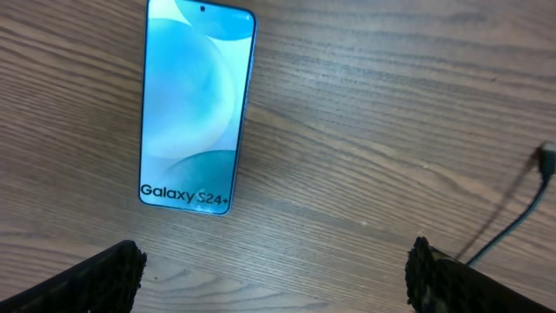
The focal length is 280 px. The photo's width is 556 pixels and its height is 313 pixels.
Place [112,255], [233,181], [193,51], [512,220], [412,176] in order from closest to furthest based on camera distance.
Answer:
[112,255]
[193,51]
[233,181]
[412,176]
[512,220]

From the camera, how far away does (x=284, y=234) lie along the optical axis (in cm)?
25.4

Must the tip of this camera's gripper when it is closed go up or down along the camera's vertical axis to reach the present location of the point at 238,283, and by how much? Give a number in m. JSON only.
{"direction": "down", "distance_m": 0.086}

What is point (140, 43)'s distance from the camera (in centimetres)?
20.2

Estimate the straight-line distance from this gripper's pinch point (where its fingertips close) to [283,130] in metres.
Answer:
0.143

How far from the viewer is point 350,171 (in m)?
0.241

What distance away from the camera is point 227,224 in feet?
0.814

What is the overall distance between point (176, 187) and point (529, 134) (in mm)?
302

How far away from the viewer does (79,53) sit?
0.201 m

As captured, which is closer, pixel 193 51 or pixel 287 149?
pixel 193 51

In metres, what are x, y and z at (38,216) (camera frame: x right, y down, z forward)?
(-0.202, 0.050, 0.235)

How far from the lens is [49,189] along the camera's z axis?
229 mm

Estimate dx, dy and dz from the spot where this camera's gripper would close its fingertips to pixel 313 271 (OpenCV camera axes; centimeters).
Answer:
(3.4, 7.5, 17.3)

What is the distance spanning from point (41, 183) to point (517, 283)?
45.7 centimetres

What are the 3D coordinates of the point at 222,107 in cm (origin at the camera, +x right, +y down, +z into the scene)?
(-4.1, -3.7, 20.8)

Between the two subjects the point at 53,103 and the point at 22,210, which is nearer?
the point at 53,103

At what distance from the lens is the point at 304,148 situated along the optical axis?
9.14 inches

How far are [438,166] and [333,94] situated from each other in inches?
4.52

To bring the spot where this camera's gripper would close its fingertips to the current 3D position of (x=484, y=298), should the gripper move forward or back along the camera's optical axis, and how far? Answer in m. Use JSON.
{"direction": "back", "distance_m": 0.031}

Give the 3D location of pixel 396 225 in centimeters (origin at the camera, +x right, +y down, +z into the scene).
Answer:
(10.9, 6.3, 25.9)

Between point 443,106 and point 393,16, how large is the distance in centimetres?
8.3

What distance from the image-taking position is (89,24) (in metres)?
0.197

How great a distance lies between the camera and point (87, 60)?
0.203 meters

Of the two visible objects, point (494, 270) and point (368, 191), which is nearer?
point (368, 191)

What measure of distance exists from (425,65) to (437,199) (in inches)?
4.68

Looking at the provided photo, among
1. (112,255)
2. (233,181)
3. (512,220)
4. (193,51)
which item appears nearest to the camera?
(112,255)

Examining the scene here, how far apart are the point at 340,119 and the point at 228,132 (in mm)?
89
